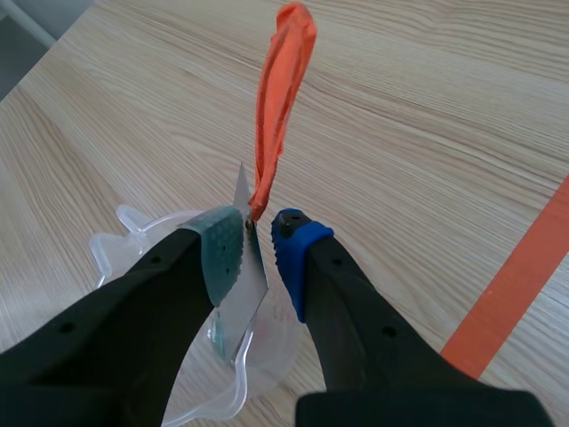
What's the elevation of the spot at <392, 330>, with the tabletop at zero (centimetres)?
around 14.1 centimeters
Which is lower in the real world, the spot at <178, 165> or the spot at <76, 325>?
the spot at <178, 165>
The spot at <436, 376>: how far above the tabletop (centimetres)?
around 14.6 centimeters
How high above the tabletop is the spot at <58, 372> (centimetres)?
around 17.0 centimeters
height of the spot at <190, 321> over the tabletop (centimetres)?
around 13.0 centimeters
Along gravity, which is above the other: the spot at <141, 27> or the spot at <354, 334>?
the spot at <354, 334>
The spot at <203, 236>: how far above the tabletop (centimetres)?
around 13.5 centimeters
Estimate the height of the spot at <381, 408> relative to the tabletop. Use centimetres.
around 16.2 centimeters
